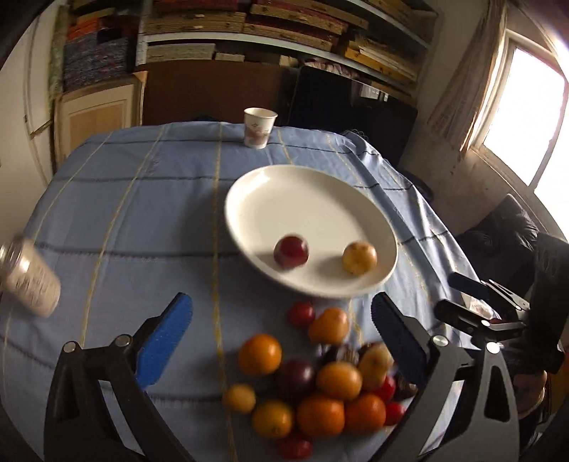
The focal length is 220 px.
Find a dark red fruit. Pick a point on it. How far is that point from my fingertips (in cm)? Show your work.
Where the fingertips would meet: at (281, 291), depth ≈ 13.1 cm
Dark red fruit: at (291, 252), depth ≈ 23.7 cm
Ahead = object depth − fingertip depth = 23.7 − 13.1 = 10.6 cm
Right of the fingertips ≈ 1.1 cm
Down from the fingertips ≈ -1.5 cm
Straight-line distance = √(ahead² + right² + down²) = √(10.6² + 1.1² + (-1.5)²) = 10.8 cm
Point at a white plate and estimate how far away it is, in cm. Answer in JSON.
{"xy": [249, 198], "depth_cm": 31.6}
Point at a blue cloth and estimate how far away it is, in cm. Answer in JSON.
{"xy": [142, 213], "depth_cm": 27.1}
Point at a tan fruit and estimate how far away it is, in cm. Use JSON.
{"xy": [359, 258], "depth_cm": 25.7}
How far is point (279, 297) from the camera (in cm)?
23.9
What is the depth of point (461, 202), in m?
1.107
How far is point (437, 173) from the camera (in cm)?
126.4
